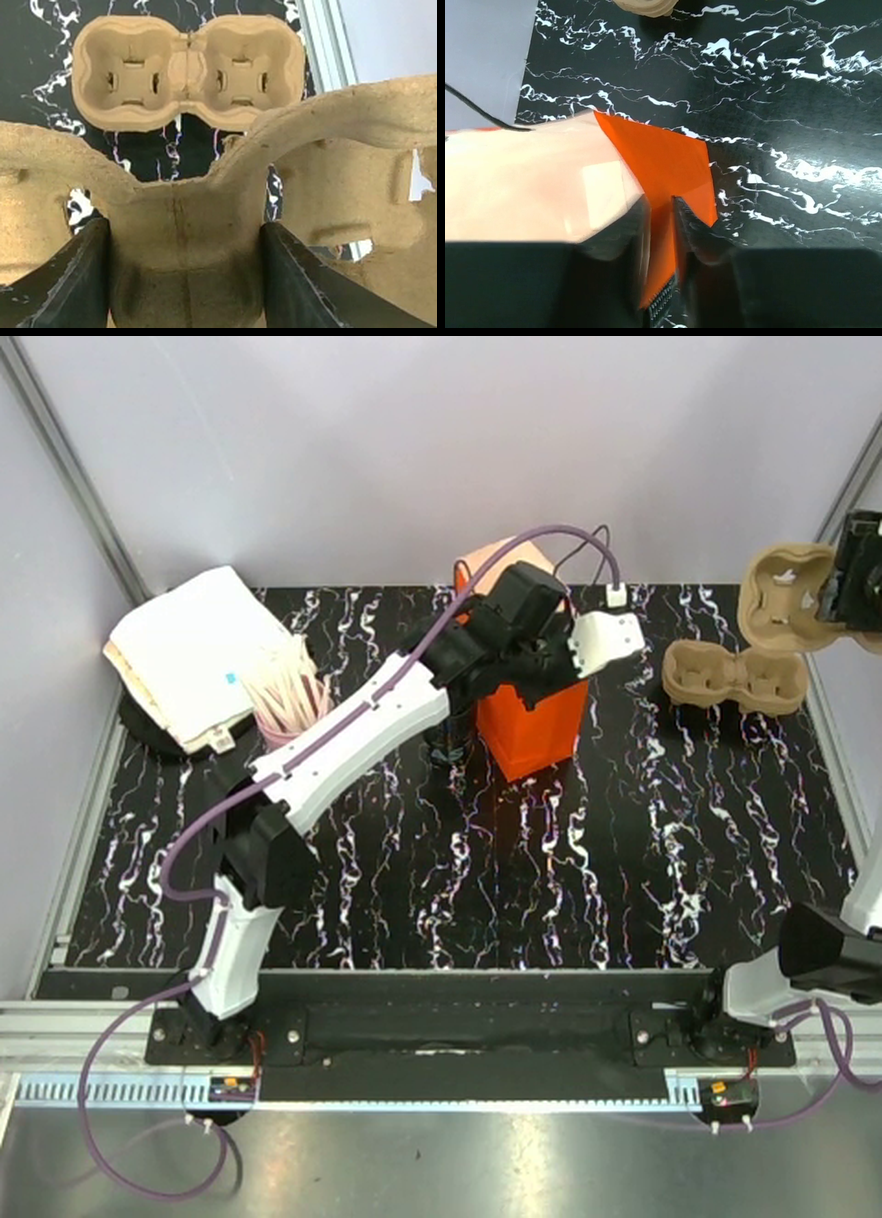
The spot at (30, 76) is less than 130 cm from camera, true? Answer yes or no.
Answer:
Yes
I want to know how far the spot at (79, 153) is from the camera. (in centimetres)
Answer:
11.1 cm
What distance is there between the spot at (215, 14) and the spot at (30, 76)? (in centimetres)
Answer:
20.8 cm
